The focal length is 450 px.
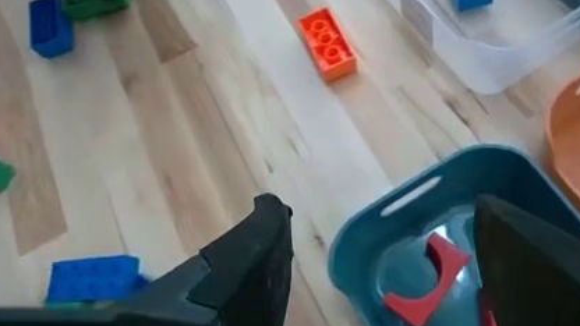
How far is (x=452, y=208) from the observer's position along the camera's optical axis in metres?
0.337

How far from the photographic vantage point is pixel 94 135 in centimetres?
44.9

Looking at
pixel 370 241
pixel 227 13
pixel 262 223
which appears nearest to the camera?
pixel 262 223

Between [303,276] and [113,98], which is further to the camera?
[113,98]

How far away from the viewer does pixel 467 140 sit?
1.183 ft

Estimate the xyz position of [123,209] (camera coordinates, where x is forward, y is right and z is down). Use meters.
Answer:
(0.413, -0.143, 0.040)

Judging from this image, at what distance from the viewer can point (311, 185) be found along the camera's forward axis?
380 mm

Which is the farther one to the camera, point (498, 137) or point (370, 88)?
point (370, 88)

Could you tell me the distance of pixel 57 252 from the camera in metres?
0.413

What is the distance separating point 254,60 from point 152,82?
0.103 m

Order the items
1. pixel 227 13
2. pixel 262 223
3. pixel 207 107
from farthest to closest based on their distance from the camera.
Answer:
pixel 227 13, pixel 207 107, pixel 262 223

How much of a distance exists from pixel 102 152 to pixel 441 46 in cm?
32.0

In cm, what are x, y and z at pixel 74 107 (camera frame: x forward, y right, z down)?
(46.7, -21.0, -5.5)

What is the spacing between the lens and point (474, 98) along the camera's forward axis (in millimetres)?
372

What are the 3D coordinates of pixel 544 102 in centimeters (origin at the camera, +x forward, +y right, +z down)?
(35.6, 21.1, -5.0)

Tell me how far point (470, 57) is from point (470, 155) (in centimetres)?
9.3

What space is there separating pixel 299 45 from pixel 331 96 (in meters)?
0.067

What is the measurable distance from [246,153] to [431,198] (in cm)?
16.8

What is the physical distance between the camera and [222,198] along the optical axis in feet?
1.294

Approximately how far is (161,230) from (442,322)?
0.775 feet

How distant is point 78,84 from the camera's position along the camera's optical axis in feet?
1.565

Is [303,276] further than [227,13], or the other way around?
[227,13]

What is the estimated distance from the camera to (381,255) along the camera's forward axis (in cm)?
33.6
